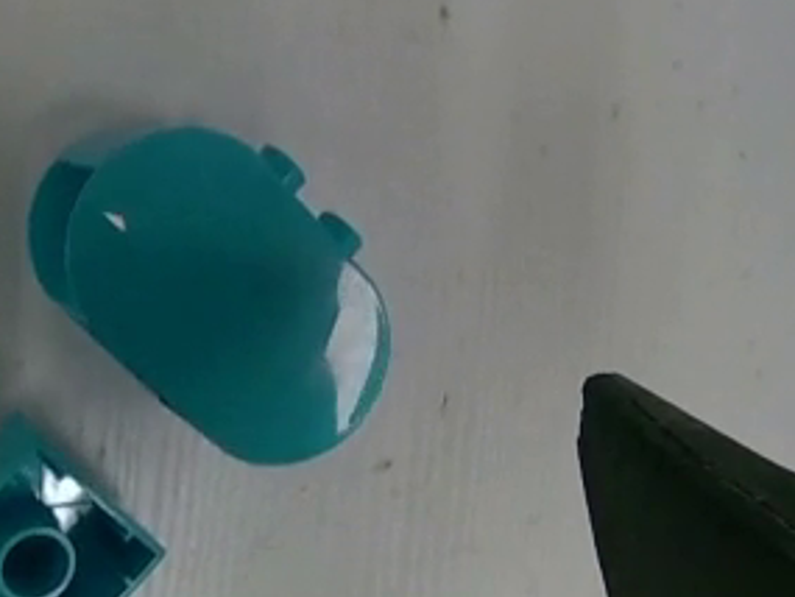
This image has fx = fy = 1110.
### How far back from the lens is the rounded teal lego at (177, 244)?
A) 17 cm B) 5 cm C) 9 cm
A) 17 cm

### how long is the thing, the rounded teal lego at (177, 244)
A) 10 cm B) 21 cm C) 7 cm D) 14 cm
C) 7 cm

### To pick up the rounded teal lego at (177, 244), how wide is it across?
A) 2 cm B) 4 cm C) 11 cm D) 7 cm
B) 4 cm

